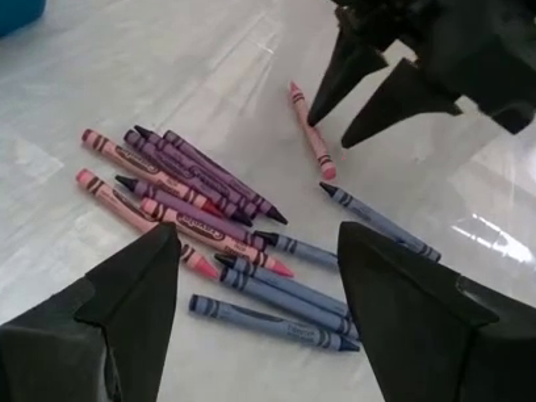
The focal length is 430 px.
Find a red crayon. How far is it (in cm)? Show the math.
Pixel: (129, 159)
Edges: (83, 132), (223, 216)
Size in the image = sqrt((223 - 83)^2 + (216 - 132)^2) = 163 px
Physical size: about 9.2 cm
Distance from the camera = focal length * physical size / size in the image = 430 * 9.2 / 163 = 24.3 cm
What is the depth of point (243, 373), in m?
0.196
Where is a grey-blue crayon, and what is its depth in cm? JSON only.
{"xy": [243, 283], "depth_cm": 21.6}
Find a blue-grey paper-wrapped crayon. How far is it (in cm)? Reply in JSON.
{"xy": [292, 330], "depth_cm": 21.0}
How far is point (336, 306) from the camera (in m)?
0.224
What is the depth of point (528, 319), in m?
0.060
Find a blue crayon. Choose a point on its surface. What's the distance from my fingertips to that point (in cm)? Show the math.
Where the fingertips would meet: at (258, 245), depth: about 11.0 cm
Blue crayon: at (348, 199), depth: about 28.0 cm
Ahead = object depth - fingertip depth = 28.0 - 11.0 = 17.0 cm
Right of the fingertips: about 7.5 cm
Down from the fingertips: about 0.0 cm
Total distance = sqrt(ahead^2 + right^2 + down^2) = sqrt(17.0^2 + 7.5^2 + 0.0^2) = 18.6 cm
